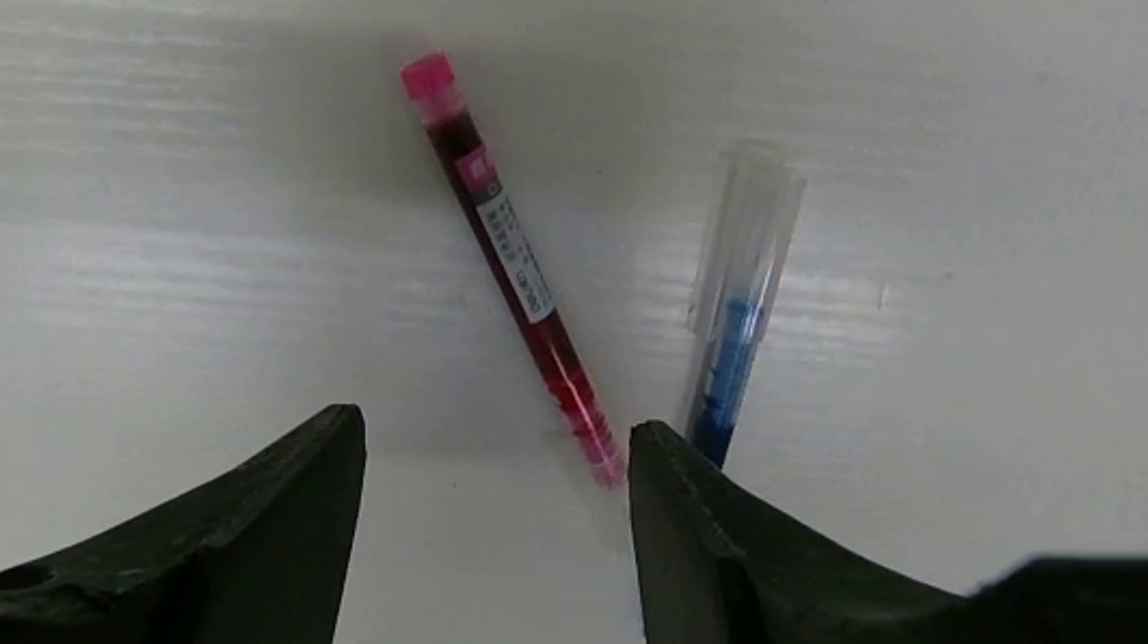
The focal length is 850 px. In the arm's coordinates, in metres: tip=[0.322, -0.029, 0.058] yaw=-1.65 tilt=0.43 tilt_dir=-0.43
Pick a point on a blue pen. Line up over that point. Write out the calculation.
Blue pen: at (753, 227)
Where the gripper would land: (466, 311)
Gap right in the image ~ 0.065 m
Gap up in the image ~ 0.017 m
Image right, in the arm's axes = (cos(yaw), sin(yaw)) = (cos(-1.65), sin(-1.65)) = (-0.079, -0.997)
Image up, in the arm's axes = (-sin(yaw), cos(yaw)) = (0.997, -0.079)
Move = gap right * image right + gap up * image up = 0.065 * (-0.079, -0.997) + 0.017 * (0.997, -0.079) = (0.012, -0.066) m
Goal = tip + move = (0.322, -0.029) + (0.012, -0.066) = (0.334, -0.095) m
Distance to move = sqrt(0.012**2 + (-0.066)**2) = 0.067 m
Already lined up (within 0.02 m)? 0.067 >= 0.02, so no
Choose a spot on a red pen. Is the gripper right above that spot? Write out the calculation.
Red pen: at (431, 87)
Where the gripper would land: (466, 311)
Gap right in the image ~ -0.006 m
Gap up in the image ~ 0.051 m
Image right, in the arm's axes = (cos(yaw), sin(yaw)) = (cos(-1.65), sin(-1.65)) = (-0.079, -0.997)
Image up, in the arm's axes = (-sin(yaw), cos(yaw)) = (0.997, -0.079)
Move = gap right * image right + gap up * image up = -0.006 * (-0.079, -0.997) + 0.051 * (0.997, -0.079) = (0.051, 0.002) m
Goal = tip + move = (0.322, -0.029) + (0.051, 0.002) = (0.373, -0.027) m
Distance to move = sqrt(0.051**2 + 0.002**2) = 0.051 m
Lined up (within 0.02 m)? 0.051 >= 0.02, so no
